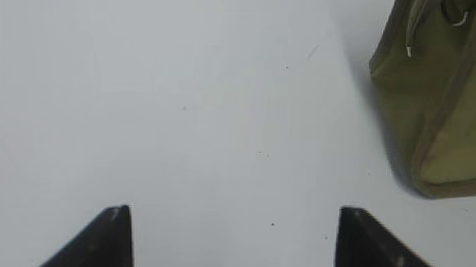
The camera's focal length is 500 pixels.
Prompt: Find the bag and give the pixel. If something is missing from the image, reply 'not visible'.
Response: (468, 56)

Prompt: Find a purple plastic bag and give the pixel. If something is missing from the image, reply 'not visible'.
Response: not visible

